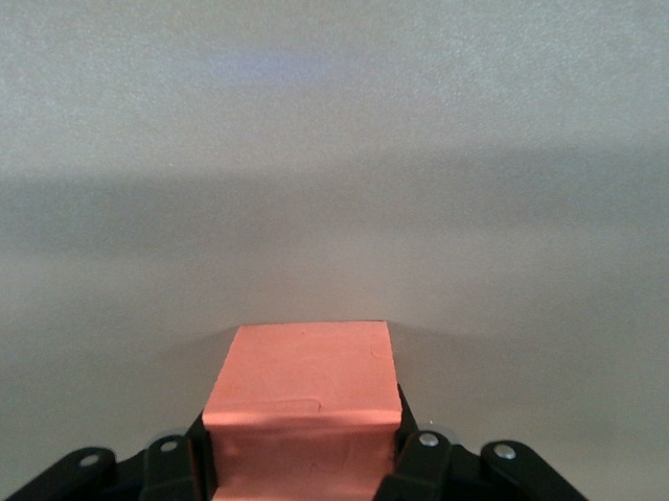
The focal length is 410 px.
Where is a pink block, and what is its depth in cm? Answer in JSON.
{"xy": [303, 412], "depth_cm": 11.5}
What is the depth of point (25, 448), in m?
0.186
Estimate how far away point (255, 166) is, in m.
0.152
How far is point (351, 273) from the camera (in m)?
0.164
